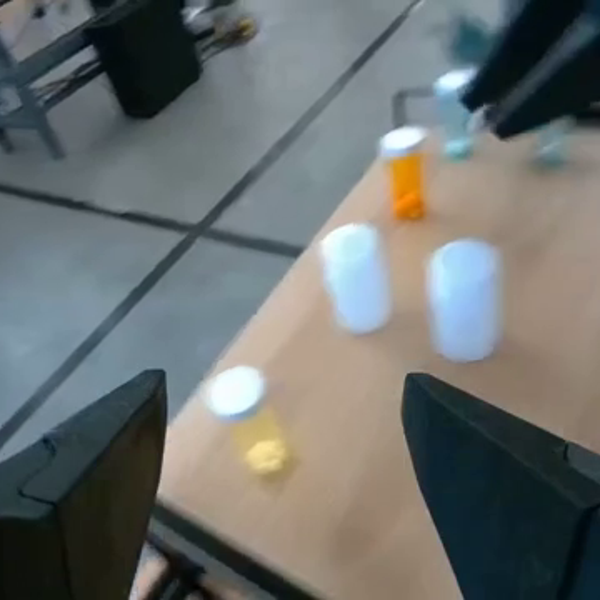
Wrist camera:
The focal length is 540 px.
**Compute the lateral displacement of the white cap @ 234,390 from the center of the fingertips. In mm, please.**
16 left

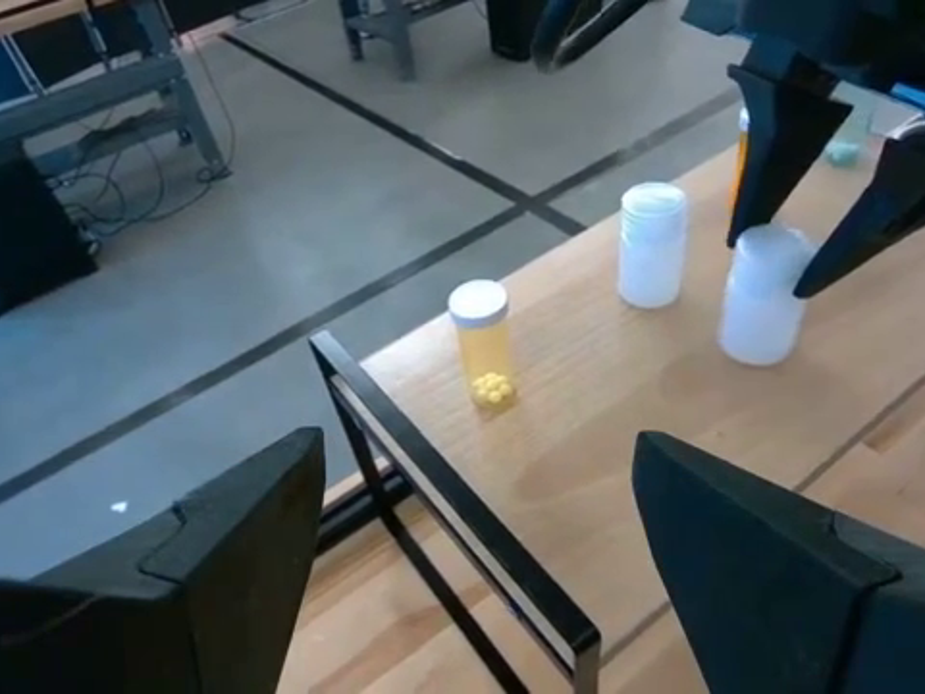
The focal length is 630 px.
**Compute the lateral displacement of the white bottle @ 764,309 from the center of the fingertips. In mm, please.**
139 right

